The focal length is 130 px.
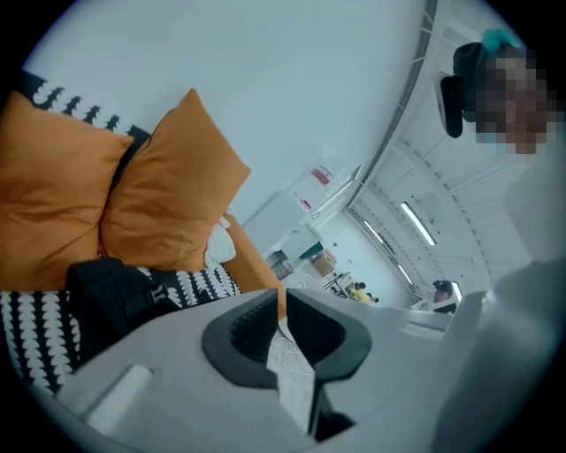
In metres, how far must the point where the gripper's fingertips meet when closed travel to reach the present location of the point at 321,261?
4.187

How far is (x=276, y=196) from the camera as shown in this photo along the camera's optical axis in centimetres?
110.4

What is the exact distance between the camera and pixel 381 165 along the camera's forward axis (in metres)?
2.446

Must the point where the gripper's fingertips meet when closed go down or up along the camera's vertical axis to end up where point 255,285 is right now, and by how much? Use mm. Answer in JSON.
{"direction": "down", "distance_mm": 207}

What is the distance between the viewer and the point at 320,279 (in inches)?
145.57

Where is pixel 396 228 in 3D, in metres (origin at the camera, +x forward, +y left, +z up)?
(3.557, -3.739, -0.127)

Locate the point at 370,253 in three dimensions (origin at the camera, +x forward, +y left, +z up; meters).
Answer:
(4.950, -3.717, -1.205)

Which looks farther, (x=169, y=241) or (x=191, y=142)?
(x=169, y=241)

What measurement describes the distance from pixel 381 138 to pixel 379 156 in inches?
22.71

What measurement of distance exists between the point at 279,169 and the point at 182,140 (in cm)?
68.2

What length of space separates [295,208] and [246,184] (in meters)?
0.406

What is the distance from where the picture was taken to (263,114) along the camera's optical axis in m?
0.488

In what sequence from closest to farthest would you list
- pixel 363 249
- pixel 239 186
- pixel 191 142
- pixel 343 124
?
1. pixel 191 142
2. pixel 239 186
3. pixel 343 124
4. pixel 363 249

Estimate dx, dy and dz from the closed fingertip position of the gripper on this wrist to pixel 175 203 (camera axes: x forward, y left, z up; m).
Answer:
(0.212, 0.311, 0.116)

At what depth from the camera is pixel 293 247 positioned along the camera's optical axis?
6.806 ft

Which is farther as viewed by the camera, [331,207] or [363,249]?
[363,249]

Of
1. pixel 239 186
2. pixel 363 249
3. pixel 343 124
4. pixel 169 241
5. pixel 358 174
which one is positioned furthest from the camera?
pixel 363 249

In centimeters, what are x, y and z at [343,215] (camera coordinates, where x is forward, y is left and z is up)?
(554.9, -272.6, 41.3)

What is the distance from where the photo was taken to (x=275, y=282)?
0.566 metres

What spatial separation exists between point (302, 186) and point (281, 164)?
28.5 cm

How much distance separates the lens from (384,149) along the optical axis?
1874 mm

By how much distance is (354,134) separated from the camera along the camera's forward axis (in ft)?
3.538

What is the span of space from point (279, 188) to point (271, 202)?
0.446ft

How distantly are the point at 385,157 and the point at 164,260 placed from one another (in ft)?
10.531

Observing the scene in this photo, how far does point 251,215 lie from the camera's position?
112.5cm

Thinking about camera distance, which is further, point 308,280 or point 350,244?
point 350,244

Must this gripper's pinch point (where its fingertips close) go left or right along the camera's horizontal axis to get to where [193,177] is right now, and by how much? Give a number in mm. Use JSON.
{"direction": "left", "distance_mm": 264}
